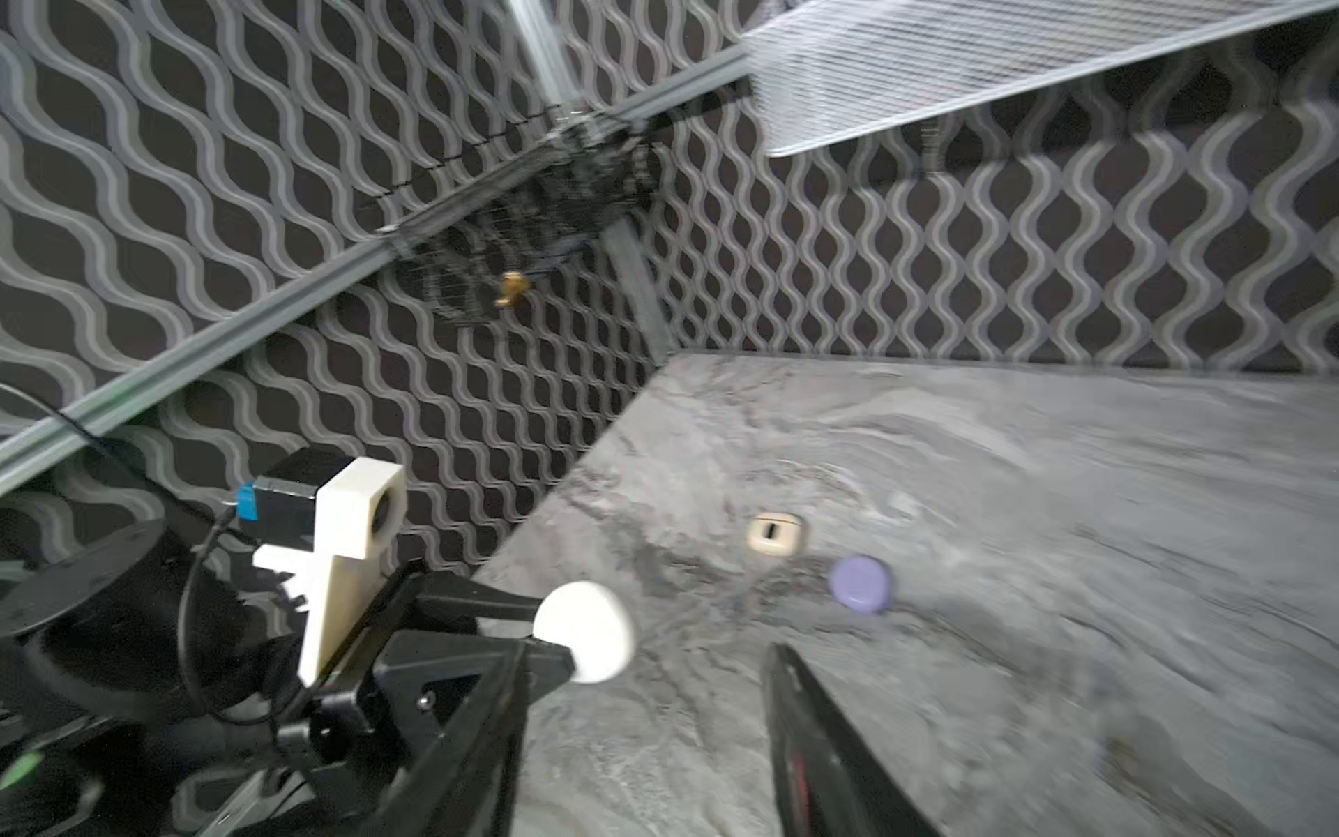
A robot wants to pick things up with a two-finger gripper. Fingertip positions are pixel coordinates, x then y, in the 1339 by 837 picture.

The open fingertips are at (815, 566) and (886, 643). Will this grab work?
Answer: No

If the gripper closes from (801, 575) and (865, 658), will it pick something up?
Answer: No

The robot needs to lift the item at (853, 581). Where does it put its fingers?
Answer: [[822, 594], [904, 586]]

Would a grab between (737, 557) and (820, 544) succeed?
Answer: Yes

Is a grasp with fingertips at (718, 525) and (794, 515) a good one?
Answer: No

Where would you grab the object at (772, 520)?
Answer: [[765, 578], [796, 510]]

